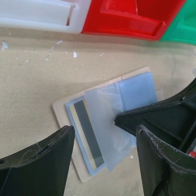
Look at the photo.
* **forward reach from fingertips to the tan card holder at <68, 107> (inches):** 1.9
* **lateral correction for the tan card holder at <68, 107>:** left
